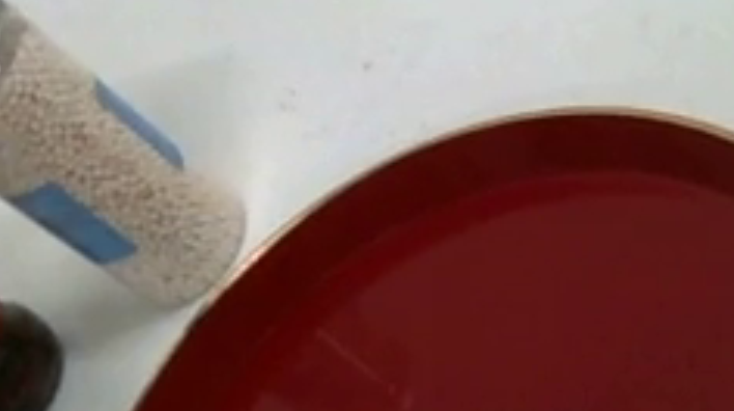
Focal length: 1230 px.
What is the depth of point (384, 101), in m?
0.512
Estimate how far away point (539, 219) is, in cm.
43.3
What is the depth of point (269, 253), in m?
0.465
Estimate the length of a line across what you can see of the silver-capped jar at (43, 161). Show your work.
Actual span ≈ 5.7 cm
Edge pixels: (10, 205), (102, 83)
Span in pixels = √((102 − 10)² + (205 − 83)²) = 153 px
